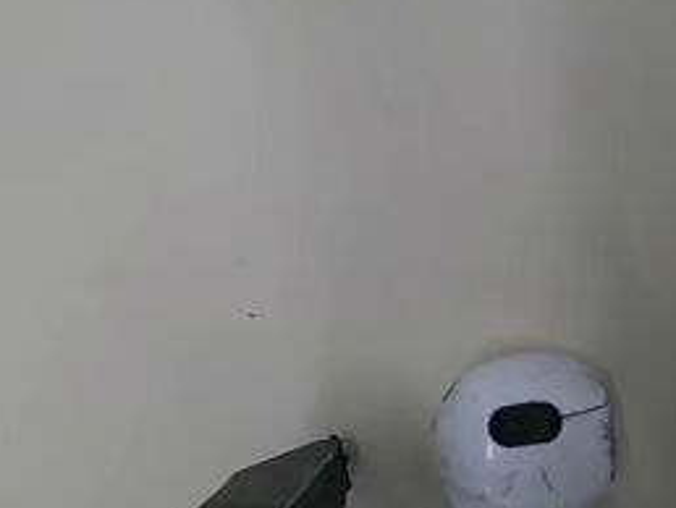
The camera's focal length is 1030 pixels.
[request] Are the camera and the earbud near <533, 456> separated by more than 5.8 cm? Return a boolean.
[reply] true
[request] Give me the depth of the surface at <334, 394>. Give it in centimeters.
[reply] The z-distance from the camera to the surface at <334, 394> is 10.0 cm.
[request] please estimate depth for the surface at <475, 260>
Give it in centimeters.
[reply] The surface at <475, 260> appears at a camera distance of 9.4 cm.
